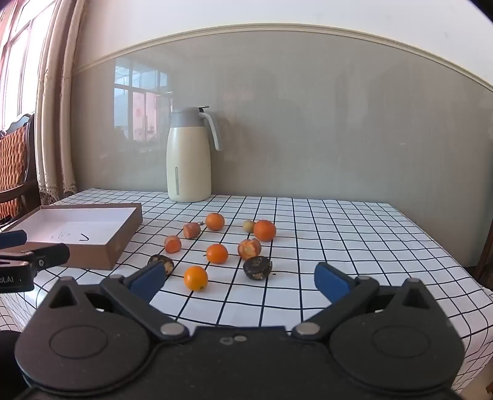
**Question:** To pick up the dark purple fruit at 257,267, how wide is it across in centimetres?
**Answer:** 4.0 cm

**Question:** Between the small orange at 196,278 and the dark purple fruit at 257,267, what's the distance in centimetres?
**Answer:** 8.6 cm

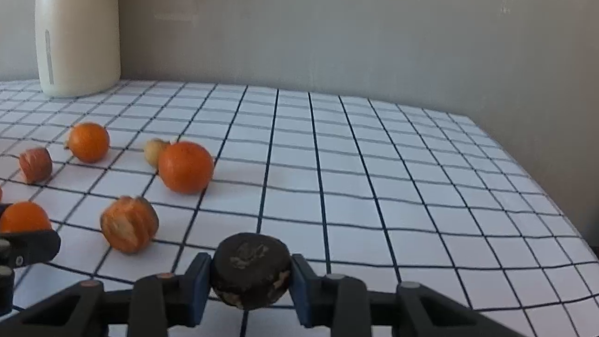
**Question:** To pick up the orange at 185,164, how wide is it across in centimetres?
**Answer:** 4.3 cm

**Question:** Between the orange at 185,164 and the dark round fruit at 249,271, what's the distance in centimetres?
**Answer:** 14.0 cm

